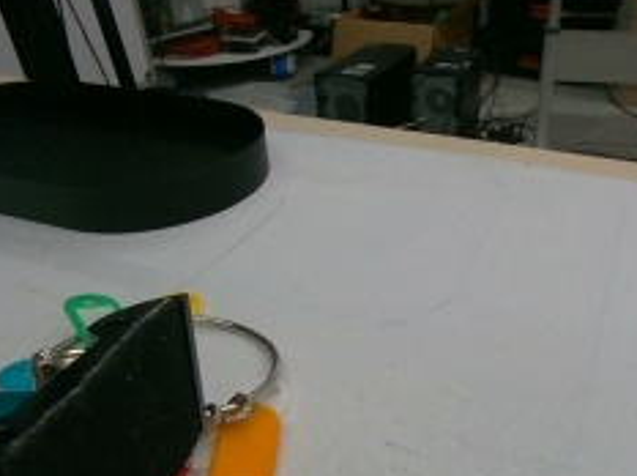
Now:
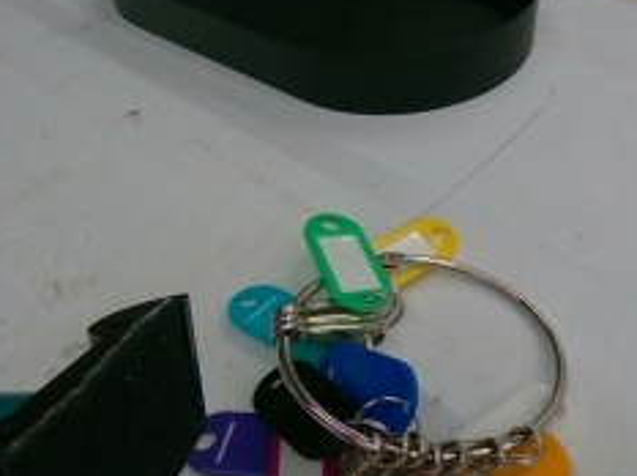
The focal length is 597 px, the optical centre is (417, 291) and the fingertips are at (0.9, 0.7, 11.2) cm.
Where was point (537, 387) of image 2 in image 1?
[259, 381]
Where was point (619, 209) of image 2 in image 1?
[328, 265]
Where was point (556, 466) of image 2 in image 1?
[268, 423]
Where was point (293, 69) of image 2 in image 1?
[67, 206]
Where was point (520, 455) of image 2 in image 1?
[236, 413]
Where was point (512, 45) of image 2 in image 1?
[246, 171]
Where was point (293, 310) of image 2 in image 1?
[50, 353]
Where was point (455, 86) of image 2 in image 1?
[203, 203]
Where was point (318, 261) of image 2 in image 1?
[75, 324]
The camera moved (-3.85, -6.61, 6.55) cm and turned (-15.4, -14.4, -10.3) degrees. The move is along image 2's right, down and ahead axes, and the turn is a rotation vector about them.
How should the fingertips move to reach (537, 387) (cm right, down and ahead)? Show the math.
Same point in image 1: (259, 381)
Lens distortion: small
Corrected for the turn = (259, 381) rotated by (15.4, 14.4, 10.3) degrees = (414, 204)
Parallax in y = 204 - 387 = -183 px
Pixels from centre = 204 - 291 = -87 px
Depth = (focal length · move down - pixels from centre · move ahead) / parallax = (597 · (-6.61) - (-87) · 6.55) / (-183) = (-3946.17 - (-569.85)) / (-183) = -3376.32 / (-183) = 18.4 cm
Right of the camera = (x - centre x) · depth / focal length = (537 - 417) · 18.4 / 597 = 3.7 cm
Down from the camera = (y - centre y) · depth / focal length = (387 - 291) · 18.4 / 597 = 3.0 cm
From the fingertips = (right, down, depth) - fingertips = (3.7, 3.0, 18.4) - (0.9, 0.7, 11.2) = (2.8, 2.3, 7.2) cm
If I closed now, would that point be between the fingertips? no
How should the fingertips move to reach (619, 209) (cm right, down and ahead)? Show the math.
Same point in image 1: (328, 265)
Lens distortion: small
Corrected for the turn = (328, 265) rotated by (15.4, 14.4, 10.3) degrees = (500, 96)
Parallax in x = 500 - 619 = -119 px
Pixels from centre = 500 - 417 = 83 px
Depth = (focal length · move right - pixels from centre · move ahead) / parallax = (597 · (-3.85) - 83 · 6.55) / (-119) = (-2298.45 - 543.65) / (-119) = -2842.1 / (-119) = 23.9 cm
Right of the camera = (x - centre x) · depth / focal length = (619 - 417) · 23.9 / 597 = 8.1 cm
Down from the camera = (y - centre y) · depth / focal length = (209 - 291) · 23.9 / 597 = -3.3 cm
From the fingertips = (right, down, depth) - fingertips = (8.1, -3.3, 23.9) - (0.9, 0.7, 11.2) = (7.2, -4.0, 12.7) cm
If I closed now, would that point be between the fingertips? no
